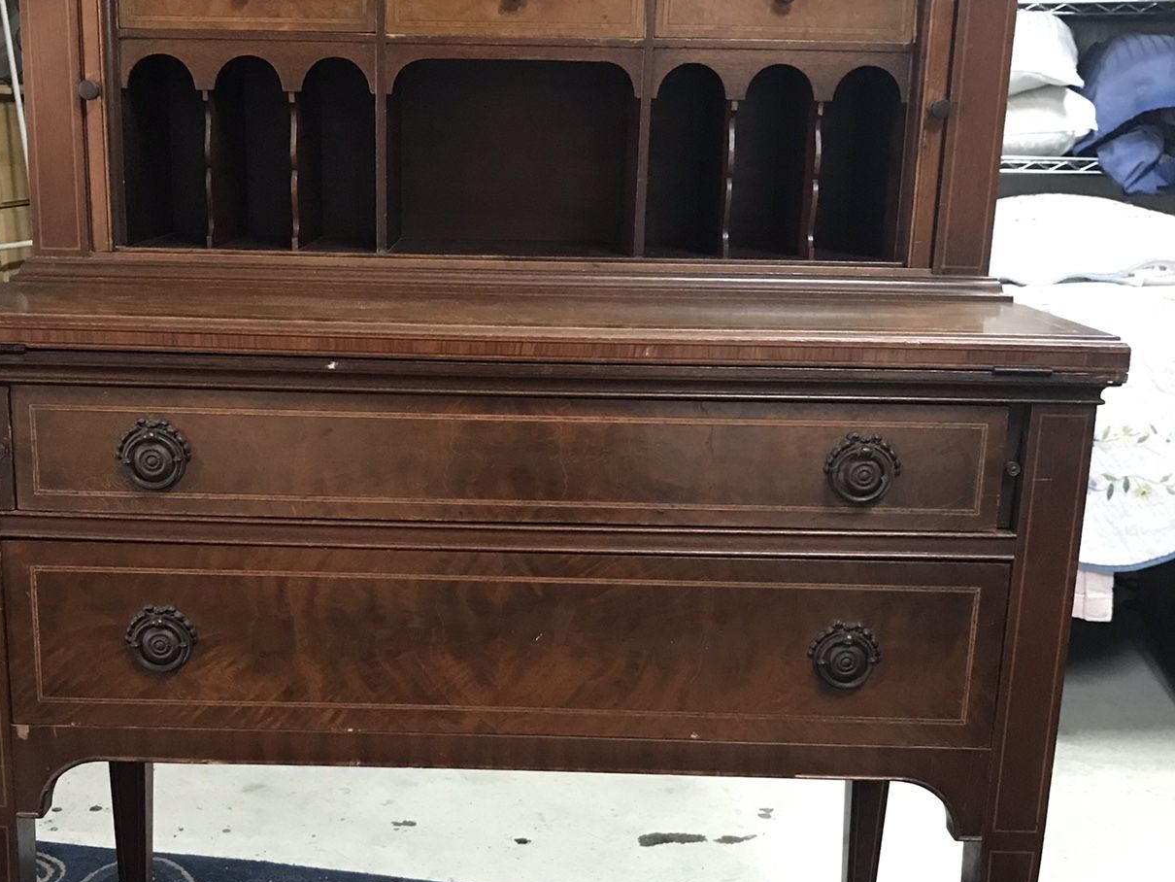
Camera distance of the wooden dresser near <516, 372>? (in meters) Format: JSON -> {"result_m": 1.304}
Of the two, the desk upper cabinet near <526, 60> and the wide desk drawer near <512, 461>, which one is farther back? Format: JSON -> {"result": "desk upper cabinet"}
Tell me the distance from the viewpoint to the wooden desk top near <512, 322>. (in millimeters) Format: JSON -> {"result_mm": 1329}
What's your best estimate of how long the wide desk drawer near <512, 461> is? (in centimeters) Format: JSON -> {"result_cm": 67.0}
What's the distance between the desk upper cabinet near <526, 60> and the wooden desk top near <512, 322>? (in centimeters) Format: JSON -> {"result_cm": 31.6}
